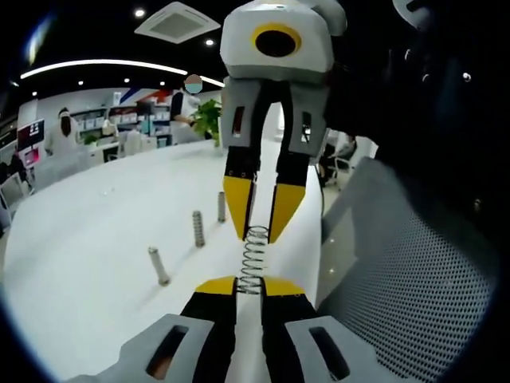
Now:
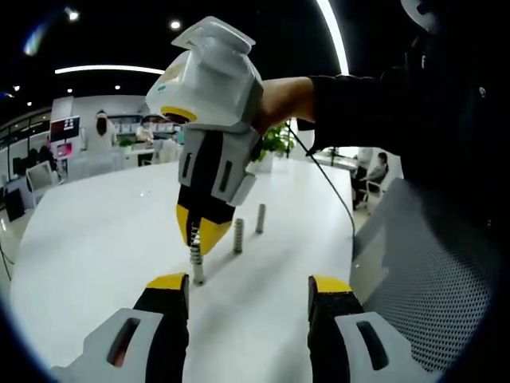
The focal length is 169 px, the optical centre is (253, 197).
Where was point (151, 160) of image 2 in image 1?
[117, 154]
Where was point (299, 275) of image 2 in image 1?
[265, 264]
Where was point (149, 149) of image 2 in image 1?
[114, 143]
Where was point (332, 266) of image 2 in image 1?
[301, 251]
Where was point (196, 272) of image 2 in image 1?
[159, 272]
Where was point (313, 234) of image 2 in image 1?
hidden
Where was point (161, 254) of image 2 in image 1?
[126, 256]
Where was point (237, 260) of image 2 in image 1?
[201, 253]
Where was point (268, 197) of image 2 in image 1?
hidden
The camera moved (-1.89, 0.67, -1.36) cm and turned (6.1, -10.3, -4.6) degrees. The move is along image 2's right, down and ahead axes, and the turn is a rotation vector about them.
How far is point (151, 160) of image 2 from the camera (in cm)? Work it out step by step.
Same point in image 1: (117, 154)
Lens distortion: too large to triangulate
Depth ≈ 256.9 cm
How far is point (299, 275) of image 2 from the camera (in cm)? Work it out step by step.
Same point in image 1: (265, 264)
Lens distortion: too large to triangulate
Depth ≈ 22.1 cm
